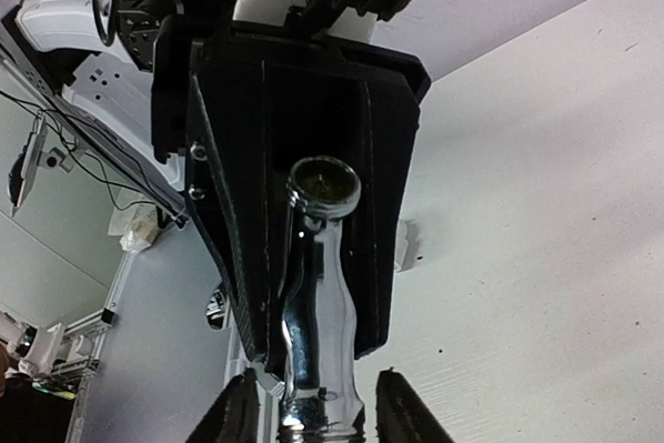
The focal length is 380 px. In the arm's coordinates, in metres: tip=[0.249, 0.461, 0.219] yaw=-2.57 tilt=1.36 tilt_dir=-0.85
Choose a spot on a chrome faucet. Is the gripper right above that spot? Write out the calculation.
Chrome faucet: at (321, 412)
Where the gripper would land: (323, 390)
Error right in the image ~ 0.012 m
Error up in the image ~ -0.013 m
Image right, in the arm's axes = (cos(yaw), sin(yaw)) = (cos(-2.57), sin(-2.57)) = (-0.841, -0.541)
Image up, in the arm's axes = (-sin(yaw), cos(yaw)) = (0.541, -0.841)
Move = error right * image right + error up * image up = 0.012 * (-0.841, -0.541) + (-0.013) * (0.541, -0.841) = (-0.017, 0.004) m
Target = tip + move = (0.249, 0.461) + (-0.017, 0.004) = (0.232, 0.465) m
Length of the move = sqrt((-0.017)**2 + 0.004**2) = 0.017 m
Lined up (within 0.02 m)? 0.017 < 0.02, so yes
